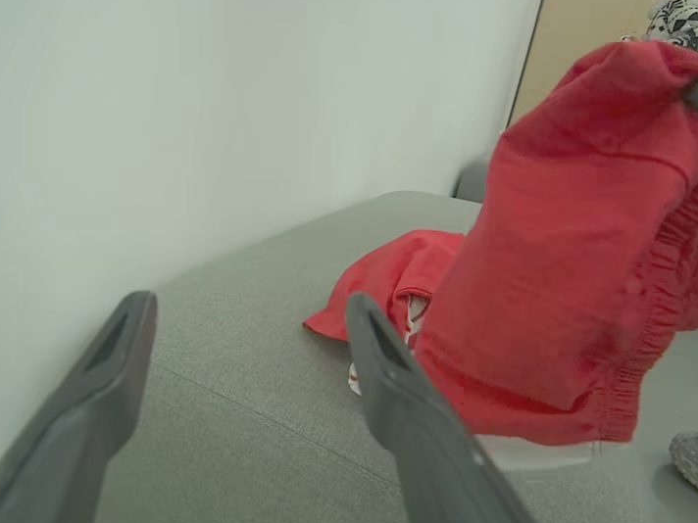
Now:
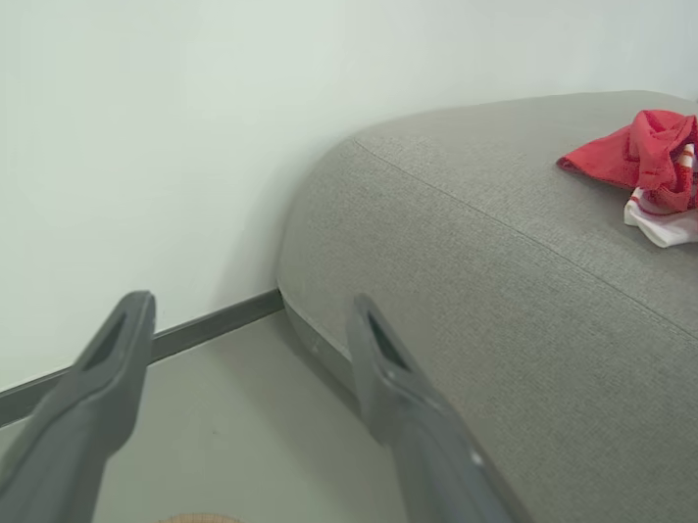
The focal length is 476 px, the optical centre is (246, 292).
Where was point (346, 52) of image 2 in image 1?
[82, 242]
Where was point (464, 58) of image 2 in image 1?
[213, 214]
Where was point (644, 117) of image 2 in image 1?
[344, 277]
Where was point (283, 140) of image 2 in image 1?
[36, 336]
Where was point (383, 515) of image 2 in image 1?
out of view
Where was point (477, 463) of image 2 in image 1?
on the gripper
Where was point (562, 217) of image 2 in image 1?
[294, 389]
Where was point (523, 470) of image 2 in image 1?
out of view
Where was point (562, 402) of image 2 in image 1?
out of view
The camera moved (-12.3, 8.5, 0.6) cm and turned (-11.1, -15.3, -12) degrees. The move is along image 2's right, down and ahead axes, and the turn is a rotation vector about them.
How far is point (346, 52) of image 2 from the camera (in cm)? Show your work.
Match in image 1: (82, 242)
Lens distortion: small
Without the rotation = (82, 242) rotated by (11.1, 15.3, 12) degrees = (234, 131)
Disparity in x = 234 - 346 = -112 px
Pixels from centre = 234 - 246 = -12 px
Depth = (focal length * move right - pixels from centre * move ahead) / disparity = (476 * (-12.3) - (-12) * 0.6) / (-112) = (-5854.8 - (-7.2)) / (-112) = -5847.6 / (-112) = 52.2 cm
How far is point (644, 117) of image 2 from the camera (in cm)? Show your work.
Match in image 1: (344, 277)
Lens distortion: too large to triangulate
Depth by eye ≈ 38.8 cm
